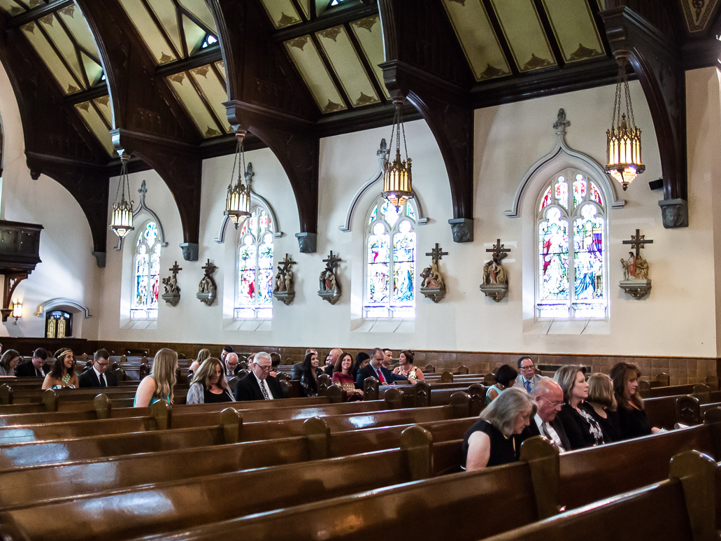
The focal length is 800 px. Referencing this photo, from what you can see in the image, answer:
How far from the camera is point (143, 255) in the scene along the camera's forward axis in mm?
18915

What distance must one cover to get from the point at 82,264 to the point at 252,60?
8032mm

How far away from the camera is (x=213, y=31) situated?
14.6 metres

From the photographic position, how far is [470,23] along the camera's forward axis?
12364 millimetres

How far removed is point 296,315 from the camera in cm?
1559

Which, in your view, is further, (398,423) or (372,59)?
(372,59)

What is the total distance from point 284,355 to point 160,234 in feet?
16.6

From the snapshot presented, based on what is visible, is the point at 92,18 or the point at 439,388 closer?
the point at 439,388

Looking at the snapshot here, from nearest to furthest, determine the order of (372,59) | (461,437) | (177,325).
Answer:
(461,437), (372,59), (177,325)

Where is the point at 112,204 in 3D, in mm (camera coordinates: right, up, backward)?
(-6102, 1633, -19466)

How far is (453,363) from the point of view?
1312cm

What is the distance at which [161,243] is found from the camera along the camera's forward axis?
60.4 ft

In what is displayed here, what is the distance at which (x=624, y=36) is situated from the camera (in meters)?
9.34

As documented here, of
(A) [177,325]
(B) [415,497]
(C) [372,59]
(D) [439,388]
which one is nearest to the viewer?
(B) [415,497]

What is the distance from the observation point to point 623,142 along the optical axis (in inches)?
381

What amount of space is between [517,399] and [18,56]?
57.0 ft

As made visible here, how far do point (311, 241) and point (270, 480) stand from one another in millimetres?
12815

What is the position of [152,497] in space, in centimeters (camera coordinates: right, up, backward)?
(-59, -64, -228)

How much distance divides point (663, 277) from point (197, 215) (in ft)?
33.2

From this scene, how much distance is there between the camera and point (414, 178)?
46.7 ft

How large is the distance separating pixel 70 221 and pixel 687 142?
13917mm

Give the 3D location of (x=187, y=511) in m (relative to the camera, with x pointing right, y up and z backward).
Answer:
(-0.51, -0.71, -2.36)

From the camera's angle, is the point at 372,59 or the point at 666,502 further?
the point at 372,59
